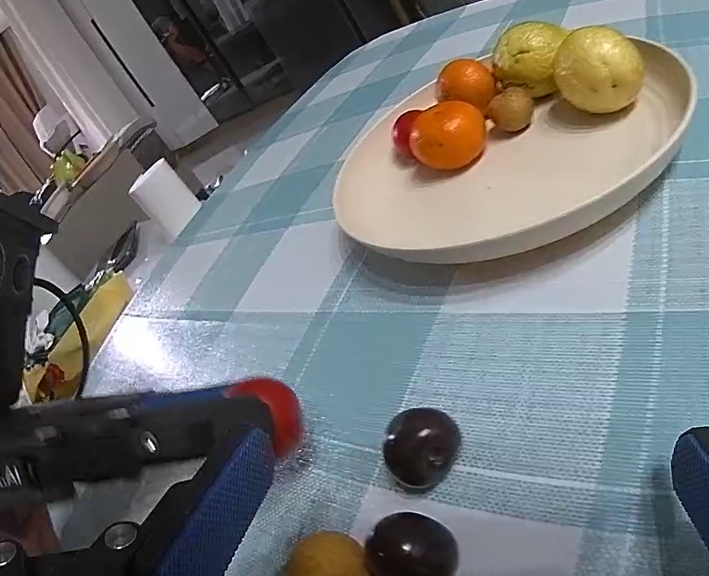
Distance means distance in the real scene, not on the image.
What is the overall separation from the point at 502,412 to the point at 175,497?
0.376 feet

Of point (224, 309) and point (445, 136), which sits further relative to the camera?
point (224, 309)

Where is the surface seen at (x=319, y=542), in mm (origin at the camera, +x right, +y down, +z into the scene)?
(-14, 76, 135)

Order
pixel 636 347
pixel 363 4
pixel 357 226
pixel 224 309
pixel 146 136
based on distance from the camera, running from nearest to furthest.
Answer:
pixel 636 347 < pixel 357 226 < pixel 224 309 < pixel 146 136 < pixel 363 4

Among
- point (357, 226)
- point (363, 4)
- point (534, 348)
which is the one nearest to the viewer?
point (534, 348)

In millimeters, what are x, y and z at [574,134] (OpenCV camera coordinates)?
(115, -85, 236)

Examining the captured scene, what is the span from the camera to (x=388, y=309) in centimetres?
23.0

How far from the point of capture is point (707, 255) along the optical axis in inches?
5.84

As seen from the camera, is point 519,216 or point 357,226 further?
point 357,226

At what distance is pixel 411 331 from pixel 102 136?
401.0cm

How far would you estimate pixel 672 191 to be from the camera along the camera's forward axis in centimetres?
17.8

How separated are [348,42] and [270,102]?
3.455 feet

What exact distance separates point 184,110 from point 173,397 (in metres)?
3.725

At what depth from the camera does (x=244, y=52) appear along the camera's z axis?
8.998 ft

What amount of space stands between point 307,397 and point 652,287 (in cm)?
15.5

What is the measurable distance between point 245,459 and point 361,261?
0.573 ft

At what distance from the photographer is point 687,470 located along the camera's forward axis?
0.280 ft

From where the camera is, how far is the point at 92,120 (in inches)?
131.40

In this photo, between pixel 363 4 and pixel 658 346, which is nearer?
pixel 658 346

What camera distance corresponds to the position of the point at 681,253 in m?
0.156

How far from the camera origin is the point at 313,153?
16.64 inches

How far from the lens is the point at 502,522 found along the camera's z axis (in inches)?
5.26

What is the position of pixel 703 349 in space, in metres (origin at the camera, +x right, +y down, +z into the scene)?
(0.111, 0.020, 0.129)
